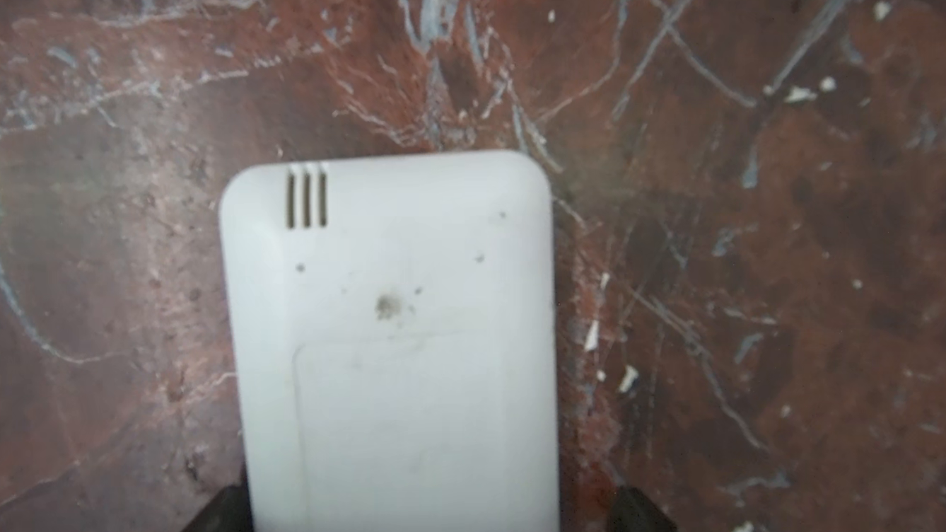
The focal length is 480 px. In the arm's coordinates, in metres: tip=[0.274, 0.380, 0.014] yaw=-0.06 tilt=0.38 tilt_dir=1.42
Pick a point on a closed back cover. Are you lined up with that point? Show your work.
Closed back cover: at (401, 470)
Spot straight below the gripper: (418, 509)
Gap right in the picture ≈ -0.003 m
Gap up in the picture ≈ 0.014 m
Picture right, in the arm's axes = (cos(yaw), sin(yaw)) = (cos(-0.06), sin(-0.06)) = (0.998, -0.060)
Picture up, in the arm's axes = (-sin(yaw), cos(yaw)) = (0.060, 0.998)
Move = gap right × picture right + gap up × picture up = -0.003 × (0.998, -0.060) + 0.014 × (0.060, 0.998) = (-0.002, 0.014) m
Goal = tip + move = (0.274, 0.380) + (-0.002, 0.014) = (0.272, 0.394) m
Distance to move = √((-0.002)² + 0.014²) = 0.014 m
Lined up (within 0.02 m)? 0.014 < 0.02, so yes
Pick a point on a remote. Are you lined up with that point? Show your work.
Remote: at (394, 323)
Spot straight below the gripper: (418, 509)
Gap right in the picture ≈ -0.004 m
Gap up in the picture ≈ 0.038 m
Picture right, in the arm's axes = (cos(yaw), sin(yaw)) = (cos(-0.06), sin(-0.06)) = (0.998, -0.060)
Picture up, in the arm's axes = (-sin(yaw), cos(yaw)) = (0.060, 0.998)
Move = gap right × picture right + gap up × picture up = -0.004 × (0.998, -0.060) + 0.038 × (0.060, 0.998) = (-0.002, 0.038) m
Goal = tip + move = (0.274, 0.380) + (-0.002, 0.038) = (0.272, 0.418) m
Distance to move = √((-0.002)² + 0.038²) = 0.038 m
Lined up (within 0.02 m)? 0.038 ≥ 0.02, so no
